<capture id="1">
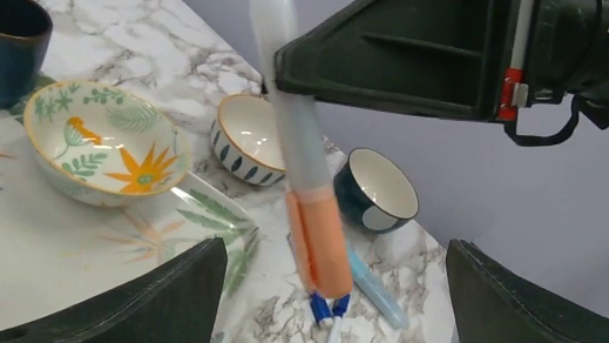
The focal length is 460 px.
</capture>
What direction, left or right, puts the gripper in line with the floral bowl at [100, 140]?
left
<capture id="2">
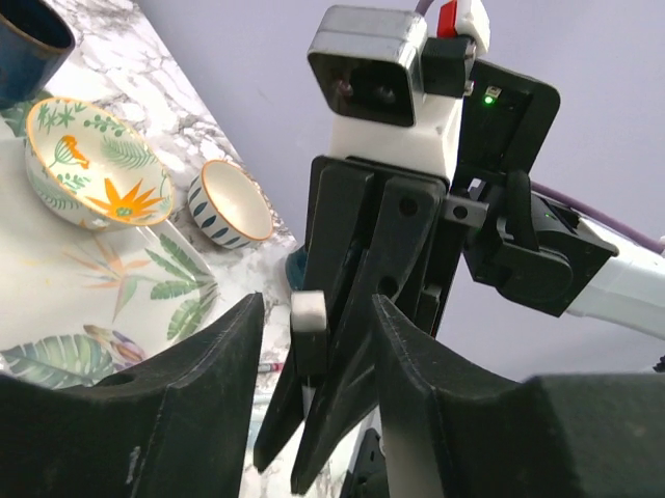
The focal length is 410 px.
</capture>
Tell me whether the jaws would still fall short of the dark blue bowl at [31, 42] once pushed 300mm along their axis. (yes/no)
No.
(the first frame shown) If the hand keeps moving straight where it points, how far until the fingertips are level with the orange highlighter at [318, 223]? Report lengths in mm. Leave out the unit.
19
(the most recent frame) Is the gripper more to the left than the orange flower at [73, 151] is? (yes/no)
No.
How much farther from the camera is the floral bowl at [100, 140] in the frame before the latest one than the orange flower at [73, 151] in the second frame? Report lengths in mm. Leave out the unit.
52
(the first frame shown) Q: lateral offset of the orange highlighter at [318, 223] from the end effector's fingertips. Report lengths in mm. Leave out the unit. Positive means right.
-7
